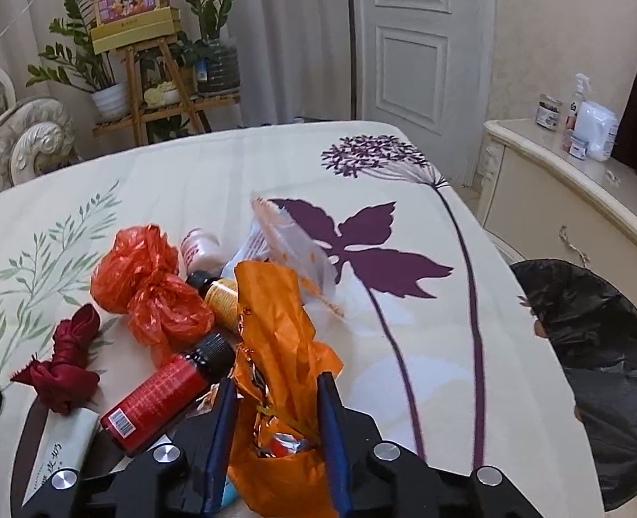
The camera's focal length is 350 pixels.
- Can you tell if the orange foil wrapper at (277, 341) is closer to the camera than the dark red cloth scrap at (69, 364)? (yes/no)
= yes
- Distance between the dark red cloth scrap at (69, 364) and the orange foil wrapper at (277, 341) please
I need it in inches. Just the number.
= 5.1
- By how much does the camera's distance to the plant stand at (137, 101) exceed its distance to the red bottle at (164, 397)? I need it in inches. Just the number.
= 35.9
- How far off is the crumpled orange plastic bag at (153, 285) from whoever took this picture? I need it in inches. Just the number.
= 6.5
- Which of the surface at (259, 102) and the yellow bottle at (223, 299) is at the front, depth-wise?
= yellow bottle at (223, 299)
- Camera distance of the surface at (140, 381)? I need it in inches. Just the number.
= 6.1
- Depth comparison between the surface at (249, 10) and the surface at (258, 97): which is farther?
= surface at (258, 97)
